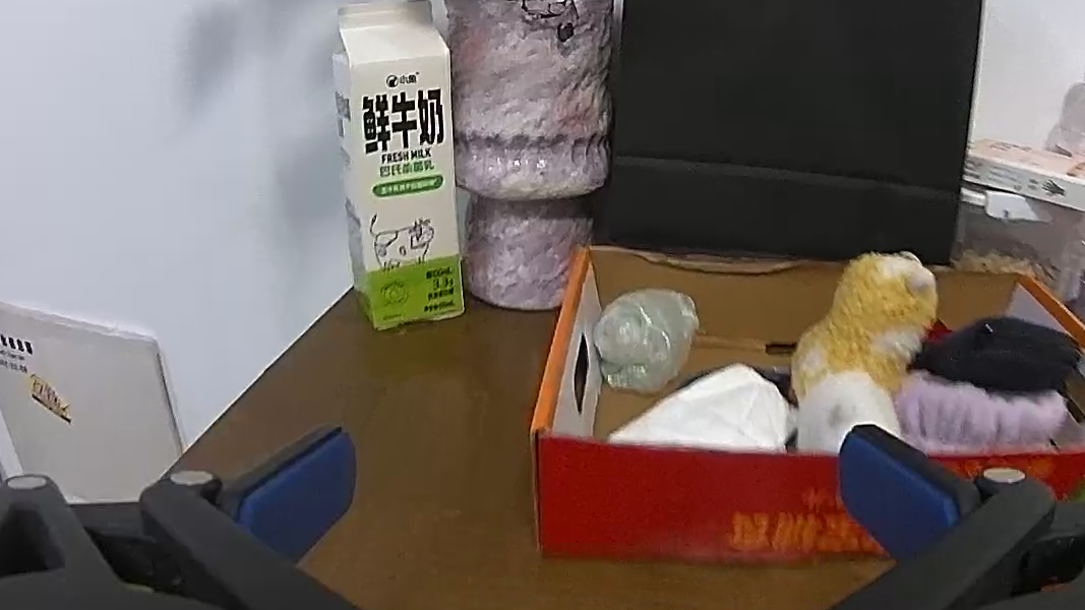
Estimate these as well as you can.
Which side of centre, right or left, is the only one the white tissue at pixel (x=734, y=409) is absent from? left
To put the white tissue at pixel (x=734, y=409) dead centre, is aiming the camera a bit more to the right the correct fix? yes
